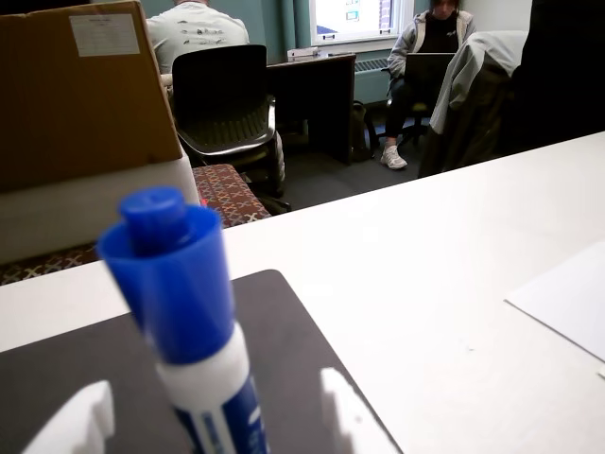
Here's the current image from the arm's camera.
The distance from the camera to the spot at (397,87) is 85.9 inches.
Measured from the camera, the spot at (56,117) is 18.4 inches away.
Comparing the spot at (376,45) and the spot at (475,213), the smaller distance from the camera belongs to the spot at (475,213).
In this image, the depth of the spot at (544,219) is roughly 10.6 inches.
